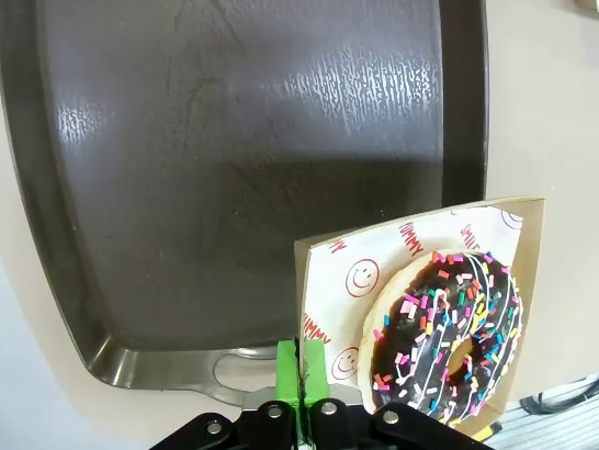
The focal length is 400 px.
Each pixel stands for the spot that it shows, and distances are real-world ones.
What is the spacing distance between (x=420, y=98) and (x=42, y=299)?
12.33 inches

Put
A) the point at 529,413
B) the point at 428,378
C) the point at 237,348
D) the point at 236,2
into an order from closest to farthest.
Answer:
the point at 428,378 < the point at 236,2 < the point at 237,348 < the point at 529,413

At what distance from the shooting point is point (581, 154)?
247mm

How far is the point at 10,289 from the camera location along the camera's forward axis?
0.265 metres

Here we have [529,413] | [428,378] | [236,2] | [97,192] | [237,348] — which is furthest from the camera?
[529,413]

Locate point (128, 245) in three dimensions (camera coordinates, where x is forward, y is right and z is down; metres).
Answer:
(0.252, -0.115, 0.013)

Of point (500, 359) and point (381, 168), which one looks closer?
point (500, 359)

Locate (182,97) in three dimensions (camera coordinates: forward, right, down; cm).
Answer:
(21.9, -6.9, -7.5)

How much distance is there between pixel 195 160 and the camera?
9.18 inches

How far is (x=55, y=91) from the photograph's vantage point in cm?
21.1

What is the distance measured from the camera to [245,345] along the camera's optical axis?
0.939 ft

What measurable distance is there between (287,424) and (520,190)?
9.49 inches

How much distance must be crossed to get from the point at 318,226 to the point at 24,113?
0.674 feet

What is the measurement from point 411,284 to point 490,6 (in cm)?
19.1

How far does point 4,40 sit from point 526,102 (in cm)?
34.3

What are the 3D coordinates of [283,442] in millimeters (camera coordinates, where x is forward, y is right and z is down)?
(87, -4, 53)

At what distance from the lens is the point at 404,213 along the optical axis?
253mm

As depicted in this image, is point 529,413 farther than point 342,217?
Yes

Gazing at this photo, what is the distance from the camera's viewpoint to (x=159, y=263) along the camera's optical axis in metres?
0.257

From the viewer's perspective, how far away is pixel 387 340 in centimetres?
15.5

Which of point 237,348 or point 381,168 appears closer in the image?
point 381,168

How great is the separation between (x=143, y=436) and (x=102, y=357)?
11.4 centimetres

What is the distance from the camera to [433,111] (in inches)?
8.95
